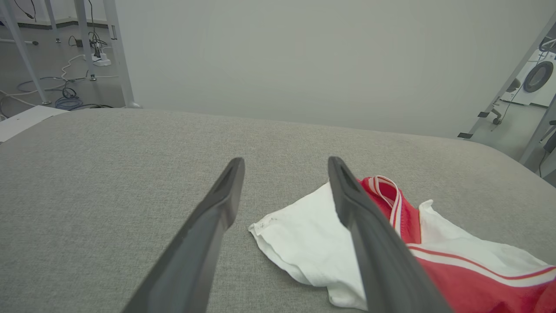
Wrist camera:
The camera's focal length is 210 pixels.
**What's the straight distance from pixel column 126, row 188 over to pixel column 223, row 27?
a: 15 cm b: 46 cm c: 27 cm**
b

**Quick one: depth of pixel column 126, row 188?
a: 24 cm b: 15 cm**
a

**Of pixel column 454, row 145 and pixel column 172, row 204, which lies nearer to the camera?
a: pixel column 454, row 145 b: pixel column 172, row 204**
b

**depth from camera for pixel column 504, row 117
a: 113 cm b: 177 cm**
b

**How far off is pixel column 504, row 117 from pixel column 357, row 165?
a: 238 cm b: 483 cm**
a

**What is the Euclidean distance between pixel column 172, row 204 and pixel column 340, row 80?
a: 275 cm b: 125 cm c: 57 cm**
c

